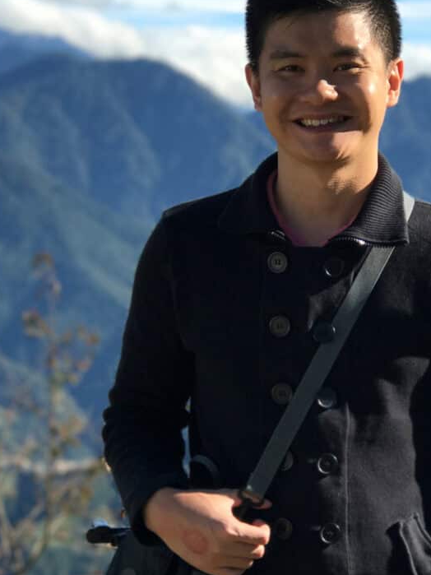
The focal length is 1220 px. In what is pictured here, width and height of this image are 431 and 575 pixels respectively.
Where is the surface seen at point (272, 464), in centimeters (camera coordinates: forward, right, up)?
(218, 10, -32)

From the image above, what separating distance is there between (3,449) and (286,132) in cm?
2031

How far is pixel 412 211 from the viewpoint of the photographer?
2.32 meters

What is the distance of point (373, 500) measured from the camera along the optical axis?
2199 mm

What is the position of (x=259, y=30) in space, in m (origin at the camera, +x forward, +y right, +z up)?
(2.34, 0.08, 0.49)

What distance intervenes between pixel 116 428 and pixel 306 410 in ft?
1.46

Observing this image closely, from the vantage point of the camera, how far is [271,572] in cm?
222

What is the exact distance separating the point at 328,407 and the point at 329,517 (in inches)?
7.8

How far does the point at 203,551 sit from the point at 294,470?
0.22 meters

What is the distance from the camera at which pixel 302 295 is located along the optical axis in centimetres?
226

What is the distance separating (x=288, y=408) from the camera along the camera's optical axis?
86.3 inches

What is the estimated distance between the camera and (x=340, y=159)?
2.28 meters

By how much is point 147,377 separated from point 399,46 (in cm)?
82

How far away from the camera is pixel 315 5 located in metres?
2.23

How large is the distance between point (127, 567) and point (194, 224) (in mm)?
675

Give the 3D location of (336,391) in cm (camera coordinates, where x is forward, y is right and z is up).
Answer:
(221, 22, -19)

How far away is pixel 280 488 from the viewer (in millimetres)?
2207

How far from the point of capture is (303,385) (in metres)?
2.19
